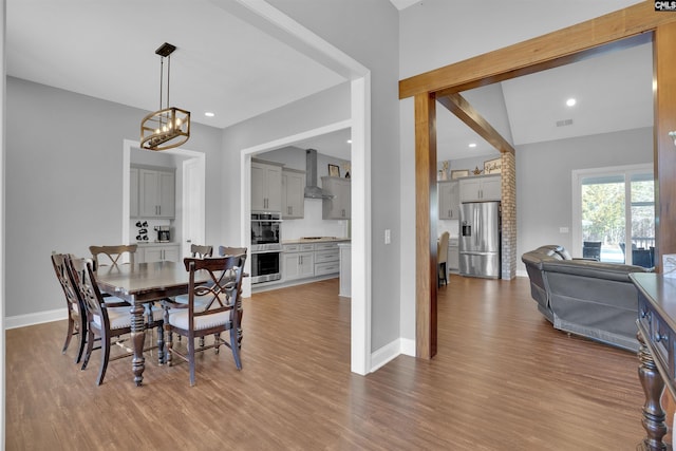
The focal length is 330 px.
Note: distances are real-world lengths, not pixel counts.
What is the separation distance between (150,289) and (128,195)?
297 centimetres

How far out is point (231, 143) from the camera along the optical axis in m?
5.66

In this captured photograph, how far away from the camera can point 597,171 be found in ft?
21.3

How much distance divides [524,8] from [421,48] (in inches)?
31.7

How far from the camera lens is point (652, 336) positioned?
1.21 metres

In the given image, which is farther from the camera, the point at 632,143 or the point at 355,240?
the point at 632,143

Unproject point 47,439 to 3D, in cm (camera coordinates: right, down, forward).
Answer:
(-159, 117, 179)

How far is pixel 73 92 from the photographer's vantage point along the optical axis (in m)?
4.24

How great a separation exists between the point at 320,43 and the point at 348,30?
40cm

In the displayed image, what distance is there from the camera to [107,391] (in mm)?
2316

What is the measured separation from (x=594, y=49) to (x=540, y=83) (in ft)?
14.0

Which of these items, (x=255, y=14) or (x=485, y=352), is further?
(x=485, y=352)

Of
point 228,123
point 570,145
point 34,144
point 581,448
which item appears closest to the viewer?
point 581,448

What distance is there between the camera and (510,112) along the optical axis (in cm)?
661

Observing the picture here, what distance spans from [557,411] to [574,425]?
0.14 meters

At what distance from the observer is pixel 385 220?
2.81 metres

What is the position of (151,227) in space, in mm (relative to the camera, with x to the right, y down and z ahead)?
(-3762, 43, 6582)

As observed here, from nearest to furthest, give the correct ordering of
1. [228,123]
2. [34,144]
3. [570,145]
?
[34,144]
[228,123]
[570,145]

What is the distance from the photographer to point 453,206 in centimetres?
819

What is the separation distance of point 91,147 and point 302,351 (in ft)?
13.0

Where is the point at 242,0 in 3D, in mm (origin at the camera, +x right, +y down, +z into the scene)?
(-505, -1189, 1725)

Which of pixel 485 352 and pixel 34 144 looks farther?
pixel 34 144

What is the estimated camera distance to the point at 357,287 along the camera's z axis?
2598mm
